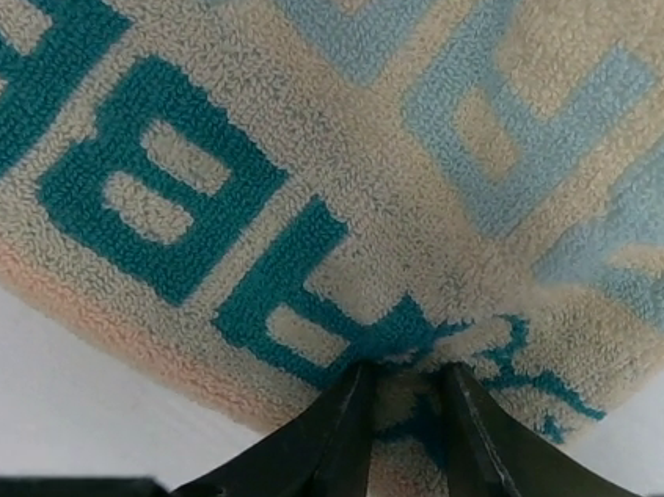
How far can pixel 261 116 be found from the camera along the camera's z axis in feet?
0.413

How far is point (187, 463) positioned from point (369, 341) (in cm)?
6.7

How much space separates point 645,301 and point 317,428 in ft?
0.264

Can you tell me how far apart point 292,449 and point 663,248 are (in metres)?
0.090

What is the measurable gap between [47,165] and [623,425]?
0.143 m

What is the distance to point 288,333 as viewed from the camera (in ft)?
0.454

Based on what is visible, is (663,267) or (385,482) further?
(385,482)

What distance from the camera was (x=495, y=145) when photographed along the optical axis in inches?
4.84

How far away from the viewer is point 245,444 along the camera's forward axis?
0.532 feet

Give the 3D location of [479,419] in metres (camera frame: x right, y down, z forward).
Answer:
(0.025, 0.029, 0.101)

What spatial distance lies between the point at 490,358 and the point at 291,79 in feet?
0.237

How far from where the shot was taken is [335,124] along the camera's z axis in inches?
4.94

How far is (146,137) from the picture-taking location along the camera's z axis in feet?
0.419

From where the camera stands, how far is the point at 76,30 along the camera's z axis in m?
0.123

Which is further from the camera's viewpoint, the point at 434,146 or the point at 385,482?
the point at 385,482

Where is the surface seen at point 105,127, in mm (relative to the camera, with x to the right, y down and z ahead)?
(-43, -23, 127)

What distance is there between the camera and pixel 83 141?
128 millimetres

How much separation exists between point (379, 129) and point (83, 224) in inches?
2.46

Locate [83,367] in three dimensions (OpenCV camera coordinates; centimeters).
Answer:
(-6.2, 3.0, 16.2)

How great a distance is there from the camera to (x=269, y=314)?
0.137 metres
